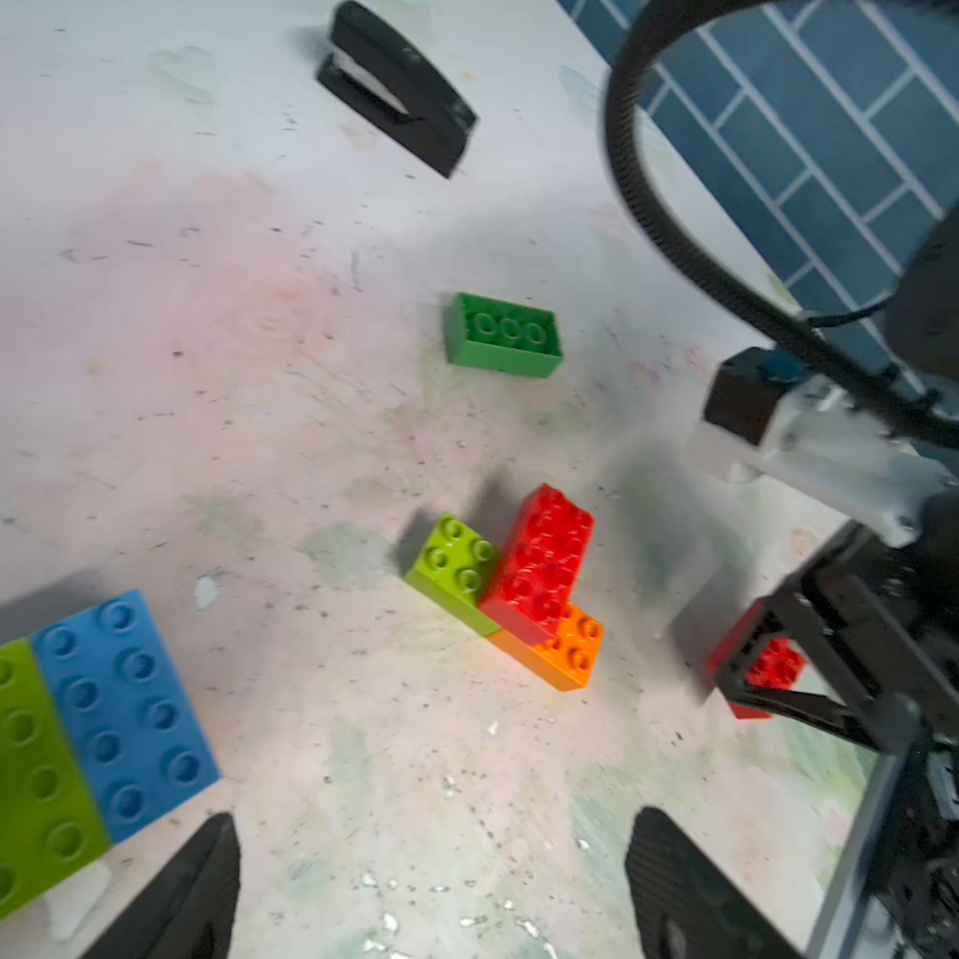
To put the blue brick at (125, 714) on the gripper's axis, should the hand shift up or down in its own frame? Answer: down
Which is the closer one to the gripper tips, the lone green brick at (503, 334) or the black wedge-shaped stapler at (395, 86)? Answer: the lone green brick
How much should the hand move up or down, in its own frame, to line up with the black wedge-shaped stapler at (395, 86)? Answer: up 15.5 cm
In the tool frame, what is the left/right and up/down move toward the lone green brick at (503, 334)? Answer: right 3.8 cm, up 3.6 cm
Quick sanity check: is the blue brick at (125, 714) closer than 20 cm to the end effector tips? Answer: yes
